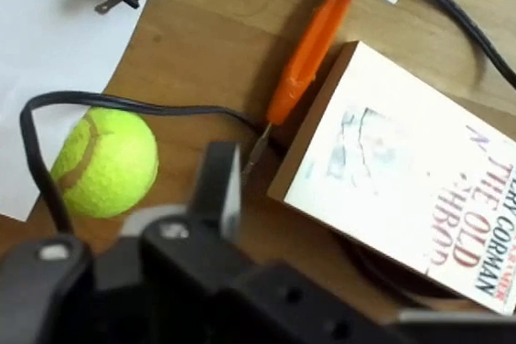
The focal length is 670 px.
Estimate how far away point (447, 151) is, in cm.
42.0
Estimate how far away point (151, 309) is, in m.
0.114
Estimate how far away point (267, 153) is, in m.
0.424
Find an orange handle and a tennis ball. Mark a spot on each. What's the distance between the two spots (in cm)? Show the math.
Orange handle: at (314, 46), depth ≈ 39.2 cm
Tennis ball: at (106, 160), depth ≈ 34.2 cm
Gap across the image ≈ 12.4 cm
Depth gap = 39.2 − 34.2 = 5.0 cm
Total distance = √(gap across the image² + depth gap²) = √(12.4² + 5.0²) = 13.4 cm
